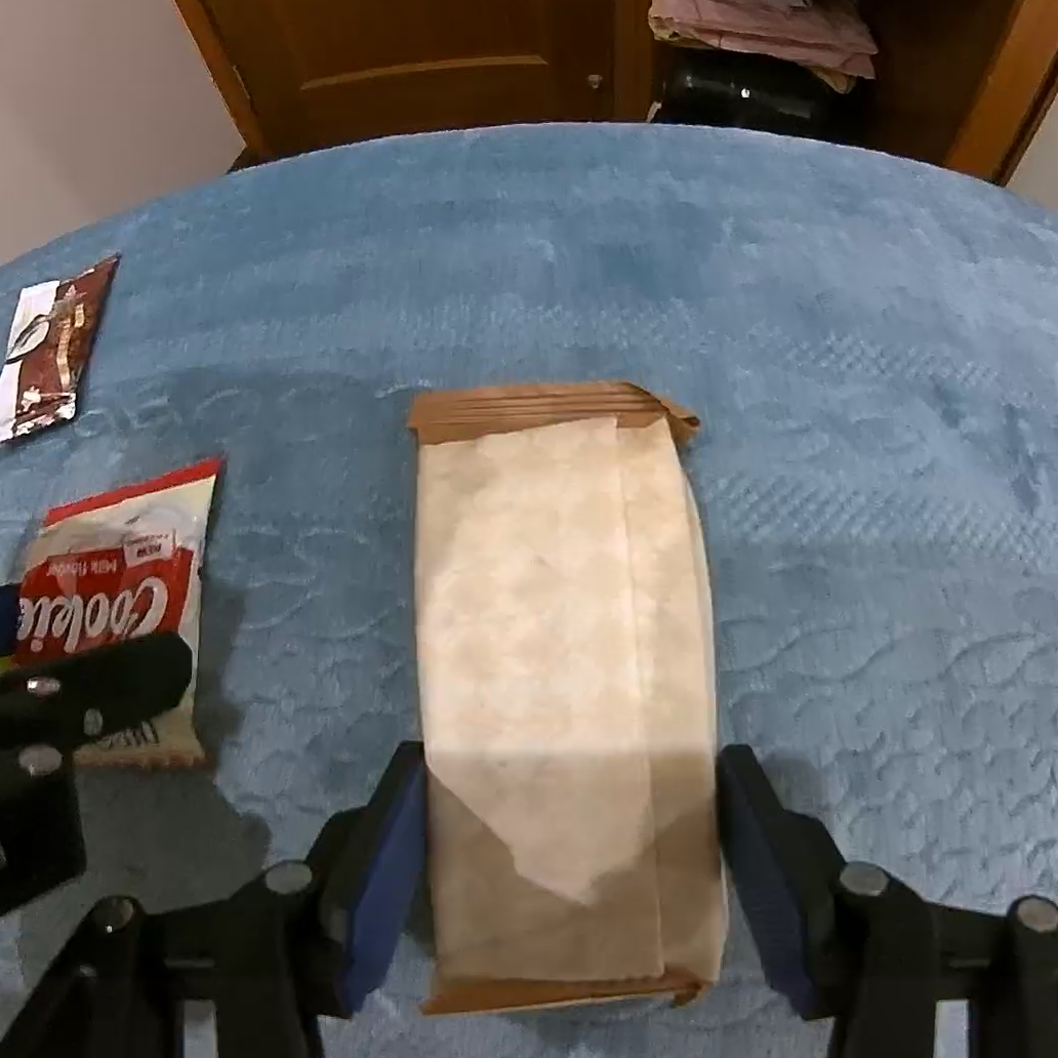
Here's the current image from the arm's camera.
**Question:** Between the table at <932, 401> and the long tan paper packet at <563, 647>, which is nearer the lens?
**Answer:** long tan paper packet

